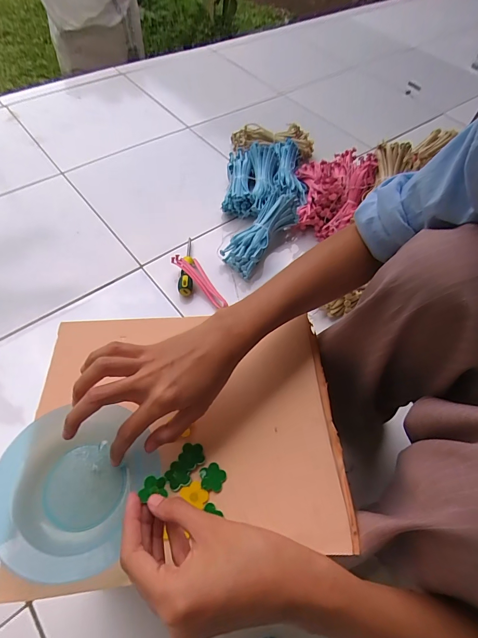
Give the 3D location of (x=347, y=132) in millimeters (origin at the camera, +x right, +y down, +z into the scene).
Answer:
(476, -817, 1520)

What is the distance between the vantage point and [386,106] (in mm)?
1590

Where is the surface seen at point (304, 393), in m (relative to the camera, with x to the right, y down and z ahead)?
(0.067, 0.076, 0.354)

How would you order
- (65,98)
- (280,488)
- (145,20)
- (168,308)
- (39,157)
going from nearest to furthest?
(280,488)
(168,308)
(39,157)
(65,98)
(145,20)

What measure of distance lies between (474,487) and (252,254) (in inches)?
22.50

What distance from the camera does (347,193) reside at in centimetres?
74.4

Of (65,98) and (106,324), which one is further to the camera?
(65,98)

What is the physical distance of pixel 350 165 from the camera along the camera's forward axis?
0.813m

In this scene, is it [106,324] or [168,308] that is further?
[168,308]

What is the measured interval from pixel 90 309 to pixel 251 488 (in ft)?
1.743

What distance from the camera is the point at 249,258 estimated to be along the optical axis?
2.312ft

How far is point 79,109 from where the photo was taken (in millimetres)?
1090

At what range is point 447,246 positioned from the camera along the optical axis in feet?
0.829

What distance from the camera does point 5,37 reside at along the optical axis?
1753 mm

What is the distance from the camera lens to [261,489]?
305 mm

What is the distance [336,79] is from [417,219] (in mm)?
1305

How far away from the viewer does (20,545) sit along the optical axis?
257mm

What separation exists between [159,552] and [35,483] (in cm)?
12.3

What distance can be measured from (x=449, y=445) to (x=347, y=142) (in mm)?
1622

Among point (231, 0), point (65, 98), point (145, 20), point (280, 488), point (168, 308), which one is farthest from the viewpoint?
point (231, 0)

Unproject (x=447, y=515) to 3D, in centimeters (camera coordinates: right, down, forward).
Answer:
(11.7, 11.1, 19.5)

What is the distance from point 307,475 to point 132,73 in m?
1.319

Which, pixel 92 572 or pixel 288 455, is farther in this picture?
pixel 288 455
